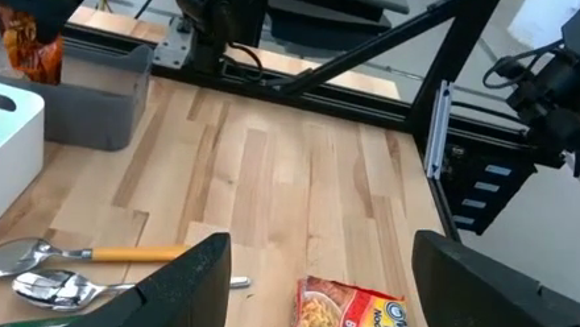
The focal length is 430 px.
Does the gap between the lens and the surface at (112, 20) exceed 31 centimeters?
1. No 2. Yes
2
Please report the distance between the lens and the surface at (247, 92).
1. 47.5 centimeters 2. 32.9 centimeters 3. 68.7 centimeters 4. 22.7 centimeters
3
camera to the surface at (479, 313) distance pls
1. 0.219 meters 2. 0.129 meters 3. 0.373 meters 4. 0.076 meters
4
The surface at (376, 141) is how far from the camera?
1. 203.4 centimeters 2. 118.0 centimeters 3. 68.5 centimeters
3
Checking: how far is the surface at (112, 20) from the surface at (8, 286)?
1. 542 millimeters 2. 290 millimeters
1
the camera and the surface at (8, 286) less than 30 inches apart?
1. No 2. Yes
2
